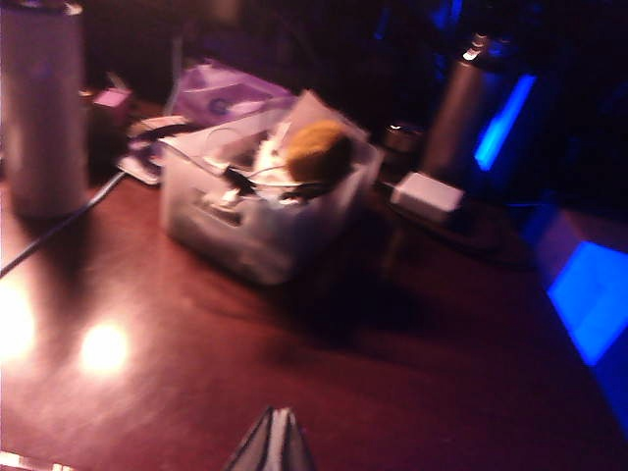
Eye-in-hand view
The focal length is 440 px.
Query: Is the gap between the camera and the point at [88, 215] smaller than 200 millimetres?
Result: no
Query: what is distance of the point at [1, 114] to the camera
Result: 357 millimetres
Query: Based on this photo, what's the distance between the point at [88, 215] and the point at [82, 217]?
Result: 6 millimetres
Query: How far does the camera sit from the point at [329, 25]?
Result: 982 millimetres
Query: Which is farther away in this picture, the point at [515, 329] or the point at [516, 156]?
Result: the point at [516, 156]
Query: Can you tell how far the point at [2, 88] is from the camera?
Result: 343 millimetres
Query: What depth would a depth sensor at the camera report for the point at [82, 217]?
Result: 425 millimetres
